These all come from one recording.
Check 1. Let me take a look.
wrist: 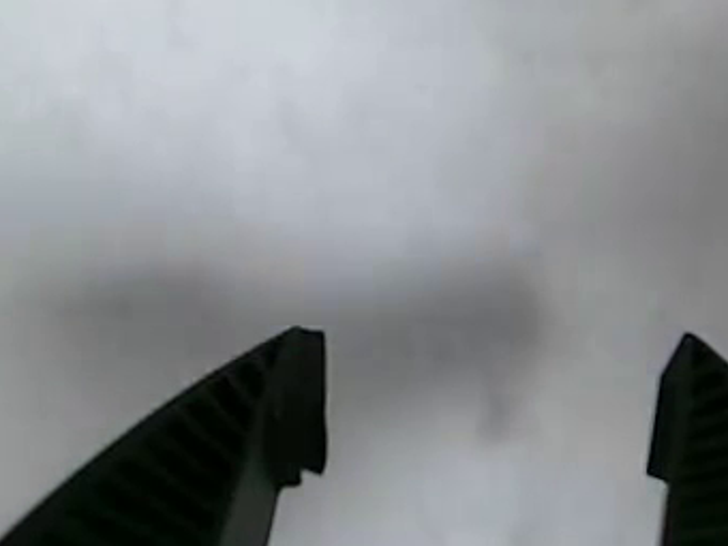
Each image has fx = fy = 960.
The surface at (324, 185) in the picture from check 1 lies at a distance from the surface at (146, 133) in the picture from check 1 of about 3.1 centimetres.
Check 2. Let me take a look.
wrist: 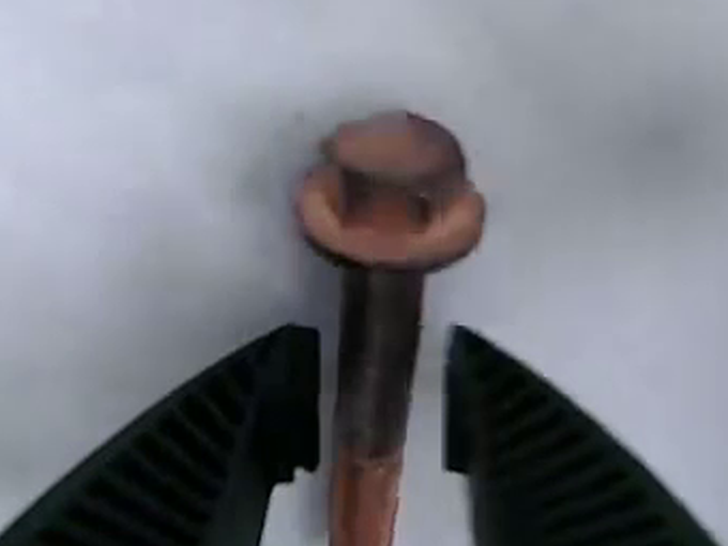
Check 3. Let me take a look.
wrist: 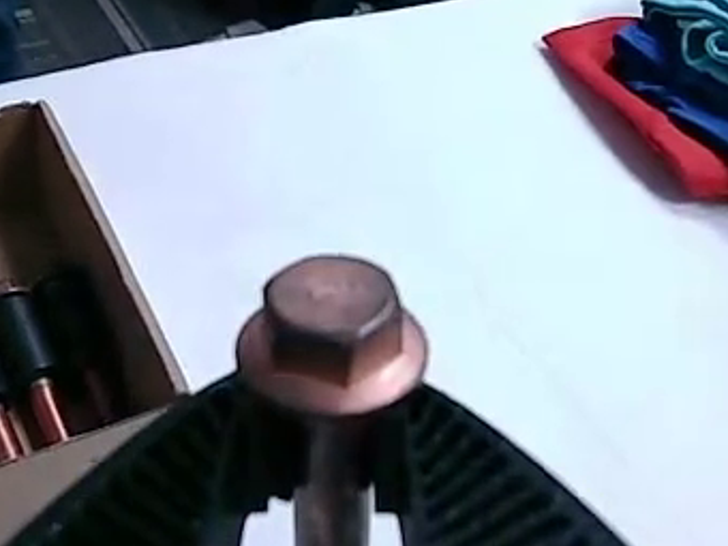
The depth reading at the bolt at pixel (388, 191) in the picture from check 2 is 11.1 centimetres.
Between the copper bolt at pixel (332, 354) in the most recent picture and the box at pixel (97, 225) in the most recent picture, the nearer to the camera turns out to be the copper bolt.
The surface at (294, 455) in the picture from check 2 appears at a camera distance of 12.6 centimetres.
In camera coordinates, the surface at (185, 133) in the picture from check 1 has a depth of 15.9 centimetres.
